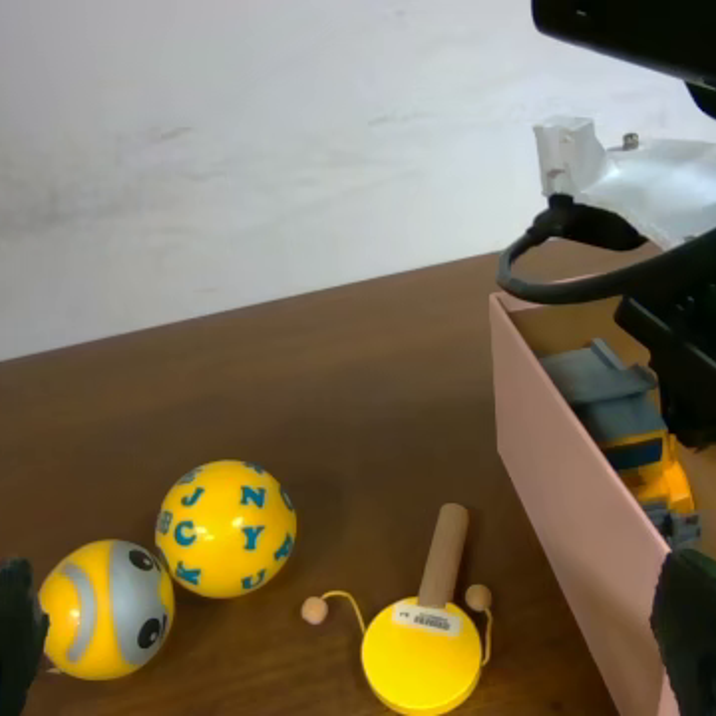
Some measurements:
Operator: Because of the ball at (225, 518), which side of the frame is the safe lane, right or left?
(A) left
(B) right
Robot: B
Operator: Starting your eye at the wooden handle at (452, 526) in the image and moving it to the ball at (225, 518), does your gaze move right or left?
(A) right
(B) left
Robot: B
